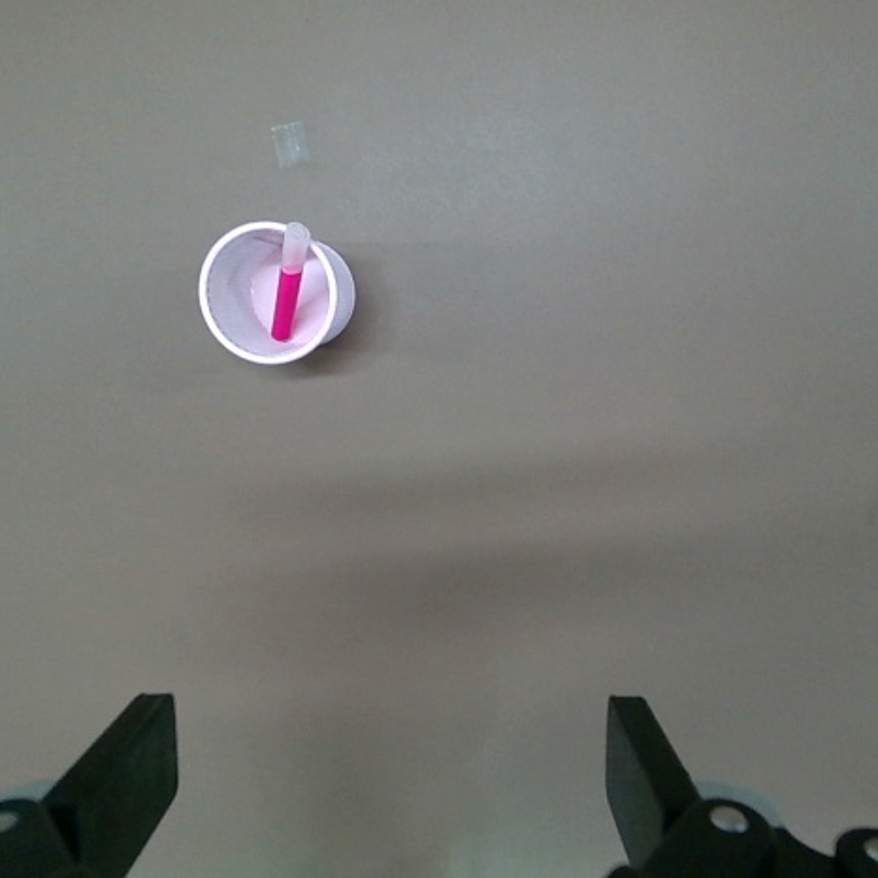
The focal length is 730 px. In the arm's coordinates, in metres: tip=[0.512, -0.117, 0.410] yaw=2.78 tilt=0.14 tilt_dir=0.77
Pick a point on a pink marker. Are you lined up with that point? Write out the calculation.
Pink marker: at (287, 306)
Spot straight below the gripper: (458, 402)
Gap right in the picture ≈ -0.117 m
Gap up in the picture ≈ 0.079 m
Picture right, in the arm's axes = (cos(yaw), sin(yaw)) = (cos(2.78), sin(2.78)) = (-0.935, 0.354)
Picture up, in the arm's axes = (-sin(yaw), cos(yaw)) = (-0.354, -0.935)
Move = gap right · picture right + gap up · picture up = -0.117 · (-0.935, 0.354) + 0.079 · (-0.354, -0.935) = (0.081, -0.115) m
New position = tip + move = (0.512, -0.117) + (0.081, -0.115) = (0.593, -0.232) m
Distance to move = √(0.081² + (-0.115)²) = 0.141 m
Lined up (within 0.02 m)? 0.141 ≥ 0.02, so no
